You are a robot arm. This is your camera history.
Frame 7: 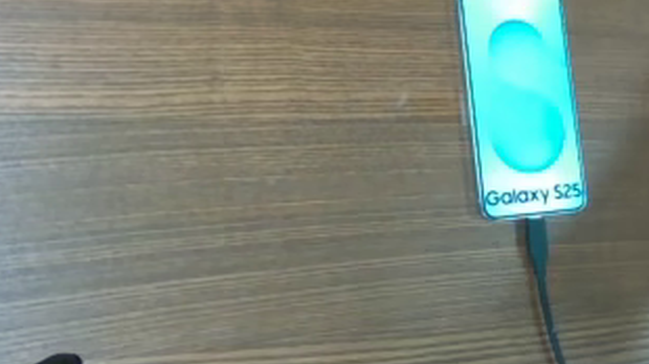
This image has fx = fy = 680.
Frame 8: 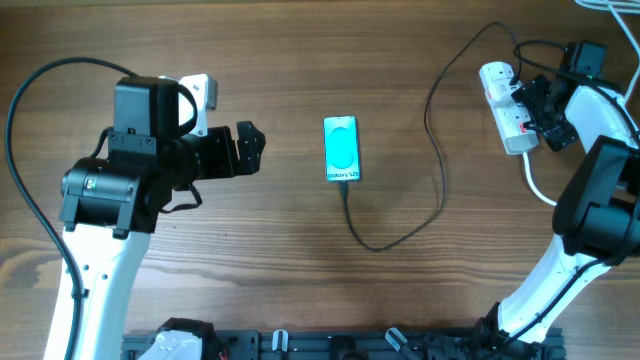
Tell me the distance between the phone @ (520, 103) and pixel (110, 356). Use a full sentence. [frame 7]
A string stretched from the phone @ (520, 103) to pixel (110, 356) would measure 26.0 cm.

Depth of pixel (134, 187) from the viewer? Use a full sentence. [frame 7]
Pixel (134, 187) sits 35.8 cm from the camera.

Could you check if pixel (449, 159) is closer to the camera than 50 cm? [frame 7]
Yes.

